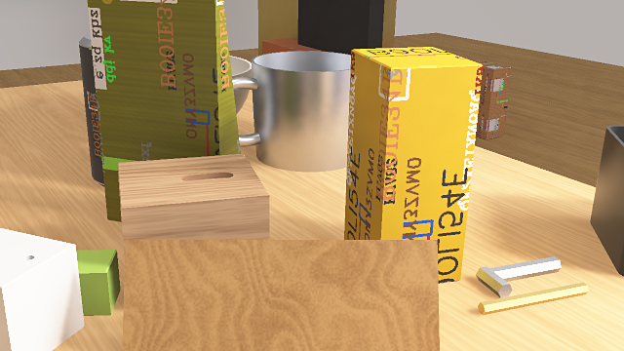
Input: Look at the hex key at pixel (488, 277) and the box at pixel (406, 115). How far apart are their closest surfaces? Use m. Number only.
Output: 0.009
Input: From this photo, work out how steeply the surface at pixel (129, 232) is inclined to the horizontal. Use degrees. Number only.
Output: 90
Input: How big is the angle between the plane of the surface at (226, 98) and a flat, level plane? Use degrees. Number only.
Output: 90
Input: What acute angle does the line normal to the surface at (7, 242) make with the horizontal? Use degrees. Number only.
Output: 90
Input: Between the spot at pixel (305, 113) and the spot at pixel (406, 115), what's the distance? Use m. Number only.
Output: 0.201
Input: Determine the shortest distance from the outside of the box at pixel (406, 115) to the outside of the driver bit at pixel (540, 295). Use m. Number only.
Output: 0.030
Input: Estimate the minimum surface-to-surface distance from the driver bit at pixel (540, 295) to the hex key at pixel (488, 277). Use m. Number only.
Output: 0.006
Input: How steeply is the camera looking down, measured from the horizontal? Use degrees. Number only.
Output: 20
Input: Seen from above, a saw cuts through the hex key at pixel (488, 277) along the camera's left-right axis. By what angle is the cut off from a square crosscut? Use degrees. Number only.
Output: 69
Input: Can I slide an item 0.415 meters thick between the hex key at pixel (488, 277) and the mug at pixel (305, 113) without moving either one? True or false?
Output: false
